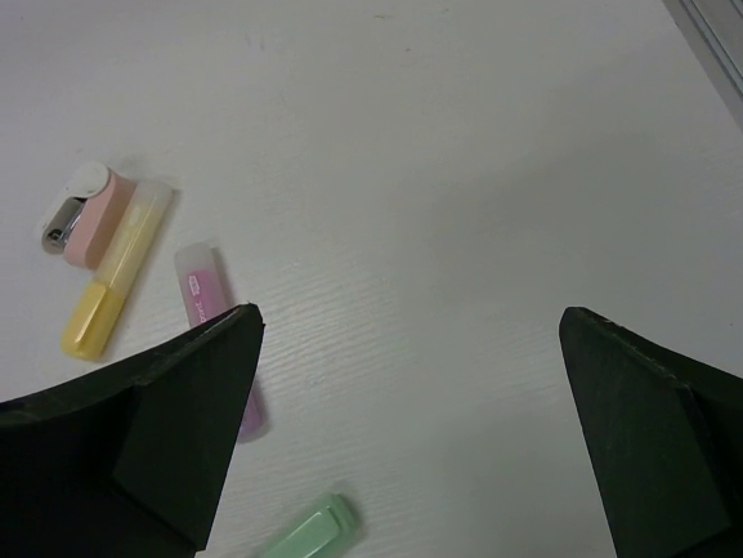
> If the hand keeps moving straight where it points, how far until the fingertips are level with the yellow highlighter near <84, 339>?
1) 14.9 centimeters
2) 6.7 centimeters
3) 10.0 centimeters
2
> gripper has to go right for the green highlighter near <325, 531>?
1) Yes
2) No
2
> What is the lateral distance, with direction, from the gripper tips to the yellow highlighter near <84, 339>?
1) left 18.8 centimeters
2) right 18.8 centimeters
1
> Is the purple highlighter near <204, 297> less than 30 centimeters from the gripper's fingertips?
1) No
2) Yes
2
